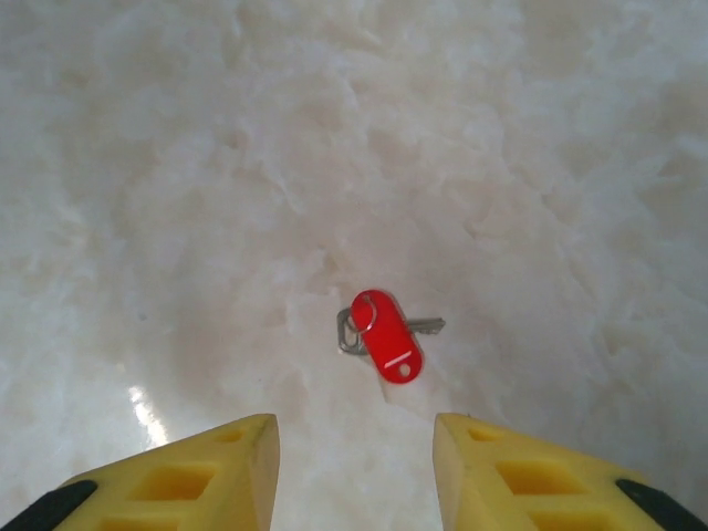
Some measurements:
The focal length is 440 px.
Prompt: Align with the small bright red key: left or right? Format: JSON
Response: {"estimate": "right"}

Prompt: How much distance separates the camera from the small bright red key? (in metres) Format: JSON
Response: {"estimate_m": 0.215}

